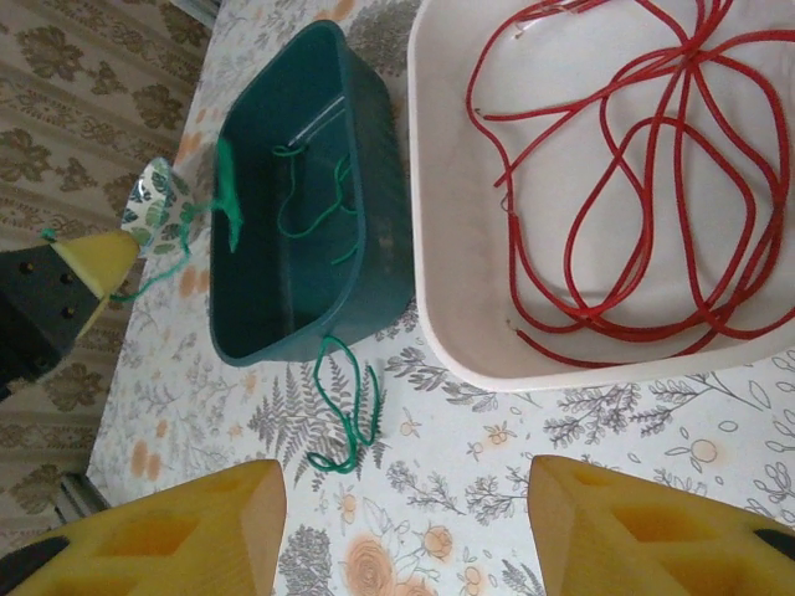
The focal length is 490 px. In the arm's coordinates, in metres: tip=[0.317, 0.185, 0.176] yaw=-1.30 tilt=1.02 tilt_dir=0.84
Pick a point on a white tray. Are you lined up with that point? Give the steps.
White tray: pixel (548, 67)
Spot straight below the gripper: (648, 476)
Gap right in the picture ≈ -0.011 m
Gap up in the picture ≈ 0.228 m
Picture right, in the arm's axes = (cos(yaw), sin(yaw)) = (cos(-1.30), sin(-1.30)) = (0.267, -0.964)
Picture up, in the arm's axes = (-sin(yaw), cos(yaw)) = (0.964, 0.267)
Move = gap right * picture right + gap up * picture up = -0.011 * (0.267, -0.964) + 0.228 * (0.964, 0.267) = (0.217, 0.071) m
Target = tip + move = (0.317, 0.185) + (0.217, 0.071) = (0.534, 0.256) m
Length of the move = sqrt(0.217^2 + 0.071^2) = 0.228 m
Lined up (within 0.02 m)? 0.228 >= 0.02, so no
